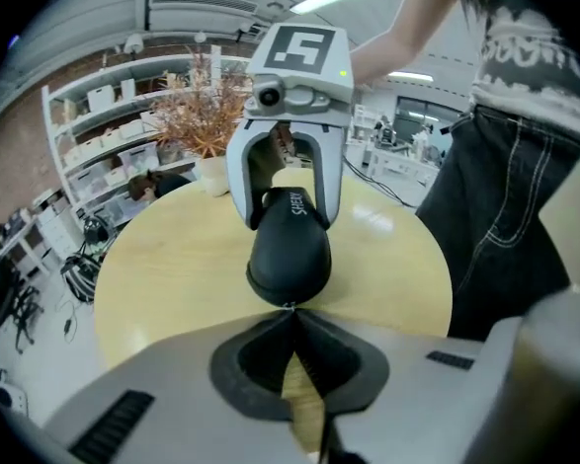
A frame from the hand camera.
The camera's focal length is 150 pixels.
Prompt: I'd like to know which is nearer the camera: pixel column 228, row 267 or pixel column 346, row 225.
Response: pixel column 228, row 267

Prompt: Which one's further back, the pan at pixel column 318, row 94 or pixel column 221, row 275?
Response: not in frame

